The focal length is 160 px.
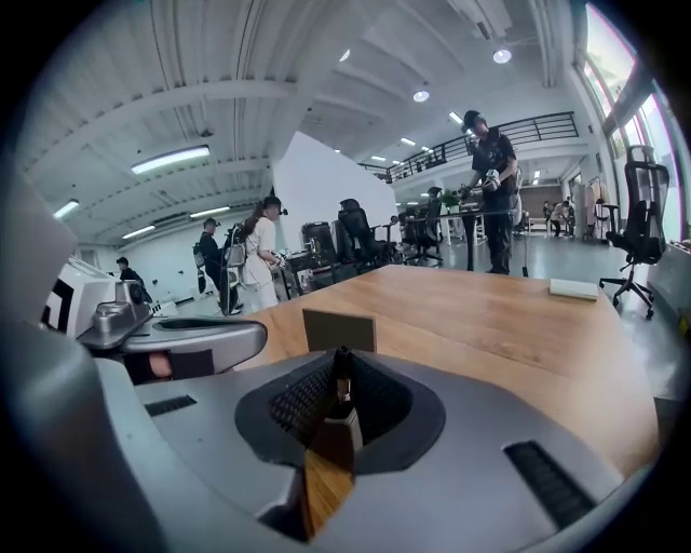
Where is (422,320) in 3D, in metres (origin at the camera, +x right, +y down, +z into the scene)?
(0.184, 0.115, 0.364)

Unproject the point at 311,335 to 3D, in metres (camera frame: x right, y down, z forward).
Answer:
(-0.037, 0.067, 0.165)

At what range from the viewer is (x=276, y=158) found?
7.847 ft

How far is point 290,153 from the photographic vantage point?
2.726 metres

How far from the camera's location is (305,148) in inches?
116.34

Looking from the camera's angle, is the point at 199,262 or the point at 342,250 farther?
the point at 342,250

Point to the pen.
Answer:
(340, 374)

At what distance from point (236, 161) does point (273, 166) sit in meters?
0.746

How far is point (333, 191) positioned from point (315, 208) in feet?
2.281

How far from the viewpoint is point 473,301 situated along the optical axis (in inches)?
14.73

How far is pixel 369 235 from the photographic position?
2017mm

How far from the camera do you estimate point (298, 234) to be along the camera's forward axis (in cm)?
292.9

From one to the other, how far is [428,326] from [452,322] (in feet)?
0.194

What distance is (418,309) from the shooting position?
41.6cm

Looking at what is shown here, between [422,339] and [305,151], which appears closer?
[422,339]

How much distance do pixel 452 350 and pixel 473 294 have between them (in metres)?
0.265

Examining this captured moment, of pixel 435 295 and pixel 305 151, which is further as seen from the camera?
pixel 305 151

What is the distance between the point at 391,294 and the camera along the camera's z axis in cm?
56.1
